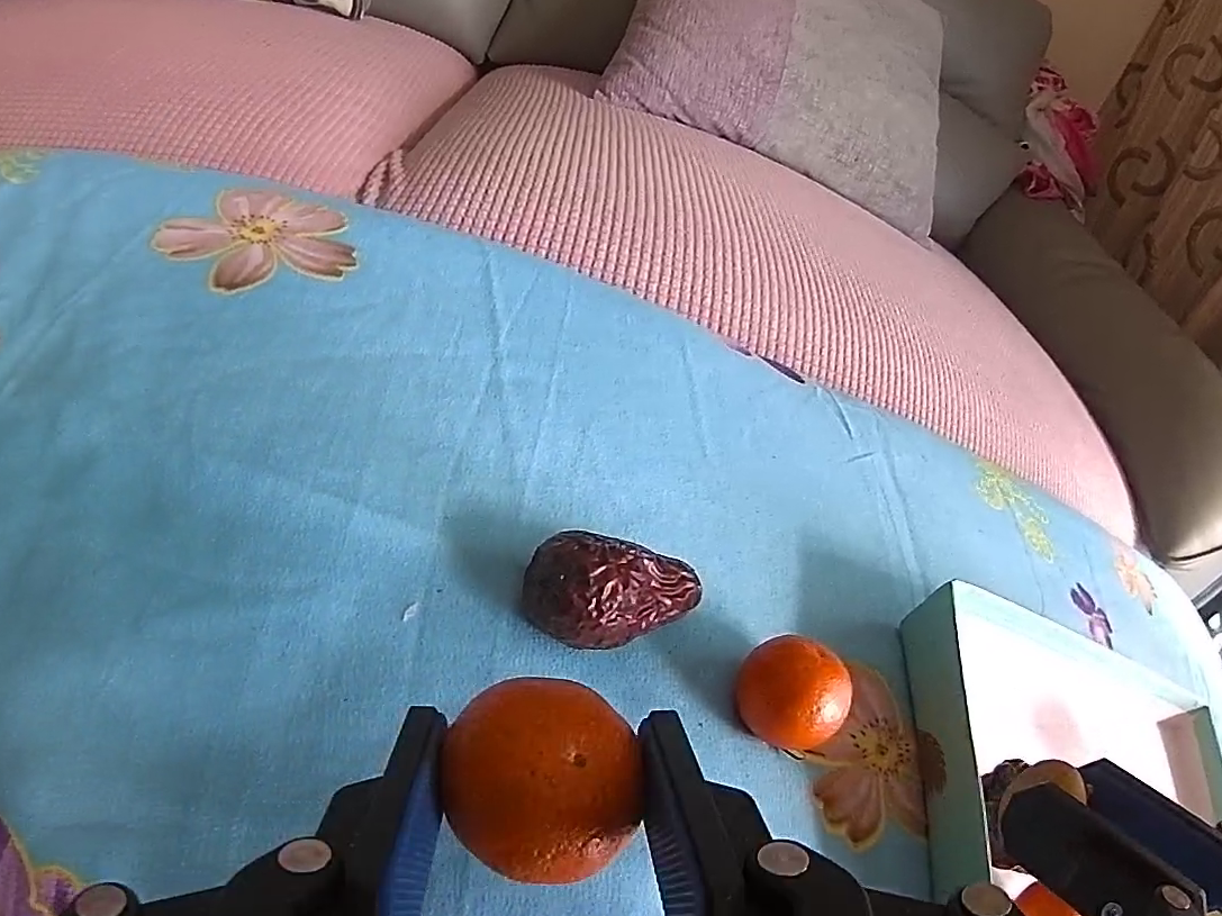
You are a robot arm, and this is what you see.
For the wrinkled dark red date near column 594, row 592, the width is 3.0 centimetres.
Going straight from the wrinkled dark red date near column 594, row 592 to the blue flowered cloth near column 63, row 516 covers 14.8 centimetres.
